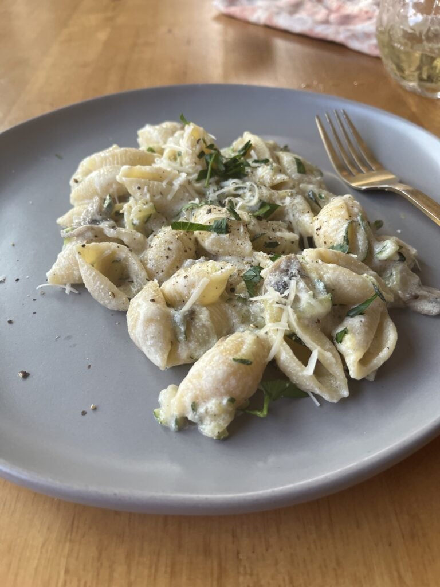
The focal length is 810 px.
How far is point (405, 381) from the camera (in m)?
0.249
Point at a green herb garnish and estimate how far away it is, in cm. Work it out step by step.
Position in the image: (275, 394)
Endpoints: (243, 411), (295, 385)
Apparent span = √((295 - 243)² + (411 - 385)²) = 58 px
Physical span ≈ 1.8 cm
Distance from the camera = focal length × physical span / apparent span = 810 × 1.8 / 58 = 25.1 cm
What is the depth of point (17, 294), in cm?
29.0
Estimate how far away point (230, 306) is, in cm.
26.7
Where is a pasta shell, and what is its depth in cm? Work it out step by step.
Position in the image: (216, 386)
Endpoints: (171, 428), (265, 340)
Apparent span = √((265 - 171)² + (428 - 340)²) = 129 px
Physical span ≈ 3.8 cm
Distance from the camera = focal length × physical span / apparent span = 810 × 3.8 / 129 = 23.9 cm
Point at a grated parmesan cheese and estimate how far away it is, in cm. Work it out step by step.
Position in the image: (195, 294)
Endpoints: (182, 313), (207, 277)
Apparent span = √((207 - 182)² + (313 - 277)²) = 44 px
Physical span ≈ 1.4 cm
Distance from the camera = focal length × physical span / apparent span = 810 × 1.4 / 44 = 25.8 cm
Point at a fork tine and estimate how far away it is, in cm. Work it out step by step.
Position in the image: (331, 149)
Endpoints: (315, 116), (344, 176)
Apparent span = √((344 - 315)² + (176 - 116)²) = 67 px
Physical span ≈ 2.8 cm
Distance from the camera = focal length × physical span / apparent span = 810 × 2.8 / 67 = 33.9 cm
